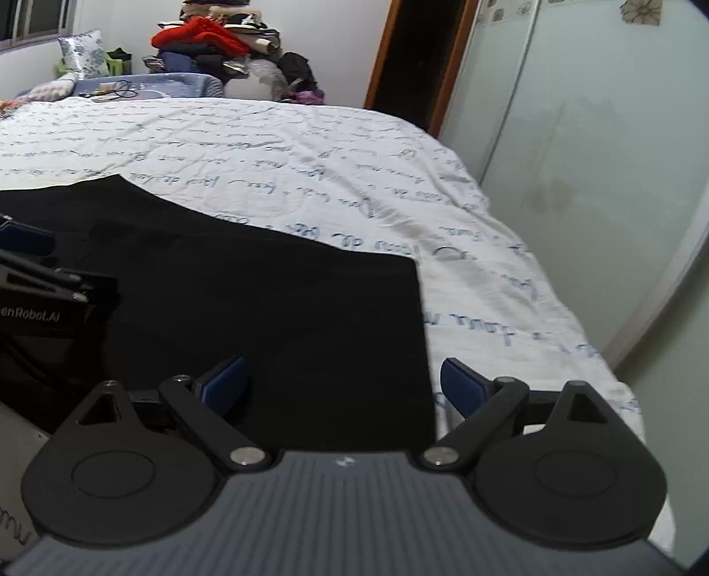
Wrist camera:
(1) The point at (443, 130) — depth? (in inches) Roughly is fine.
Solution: The camera is 60 inches from the point at (443, 130).
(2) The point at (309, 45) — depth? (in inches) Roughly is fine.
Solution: The camera is 85 inches from the point at (309, 45).
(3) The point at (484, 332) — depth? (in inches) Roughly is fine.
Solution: The camera is 8 inches from the point at (484, 332).
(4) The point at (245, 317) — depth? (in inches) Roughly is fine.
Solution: The camera is 7 inches from the point at (245, 317).
